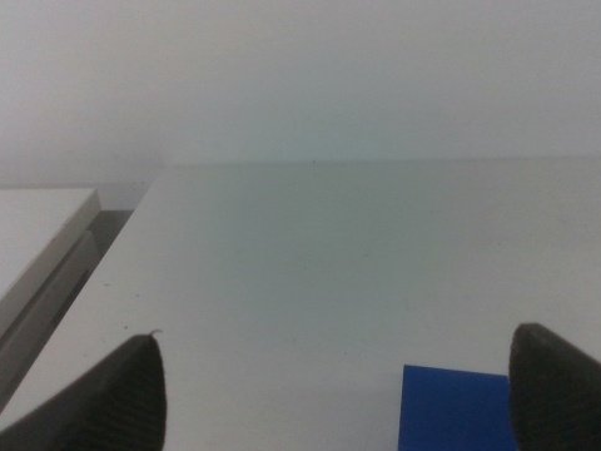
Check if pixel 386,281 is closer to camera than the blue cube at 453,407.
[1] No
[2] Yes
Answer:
1
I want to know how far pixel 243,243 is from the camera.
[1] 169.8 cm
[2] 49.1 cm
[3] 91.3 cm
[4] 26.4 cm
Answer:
2
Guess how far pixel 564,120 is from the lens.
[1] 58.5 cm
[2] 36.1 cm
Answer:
1
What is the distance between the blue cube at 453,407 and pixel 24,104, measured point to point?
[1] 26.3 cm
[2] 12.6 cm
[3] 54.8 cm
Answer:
3
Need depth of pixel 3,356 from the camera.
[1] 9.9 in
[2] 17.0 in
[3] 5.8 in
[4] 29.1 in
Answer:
2
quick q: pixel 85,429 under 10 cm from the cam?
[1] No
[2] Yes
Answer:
2
